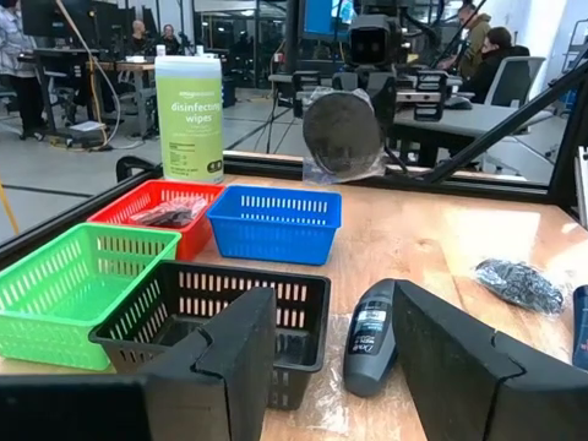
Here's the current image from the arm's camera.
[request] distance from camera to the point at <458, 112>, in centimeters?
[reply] Roughly 141.7 centimeters from the viewpoint.
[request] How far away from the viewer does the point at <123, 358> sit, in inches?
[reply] 10.5 inches from the camera.
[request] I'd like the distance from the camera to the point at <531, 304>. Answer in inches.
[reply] 15.8 inches.
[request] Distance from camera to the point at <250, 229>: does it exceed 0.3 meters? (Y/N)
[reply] Y.
